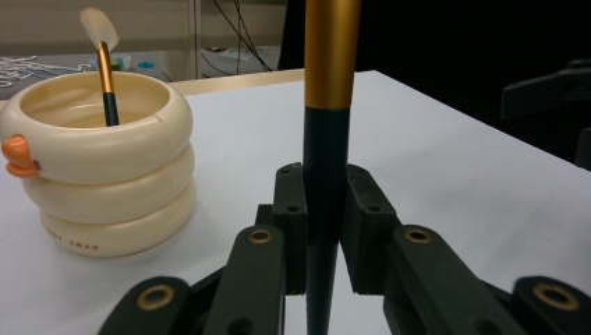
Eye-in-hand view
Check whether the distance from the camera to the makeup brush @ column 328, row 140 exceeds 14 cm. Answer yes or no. No
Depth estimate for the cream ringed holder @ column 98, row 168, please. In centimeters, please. 15.8 cm
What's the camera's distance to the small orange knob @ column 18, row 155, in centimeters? 14.8 cm
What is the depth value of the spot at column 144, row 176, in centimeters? 18.0 cm
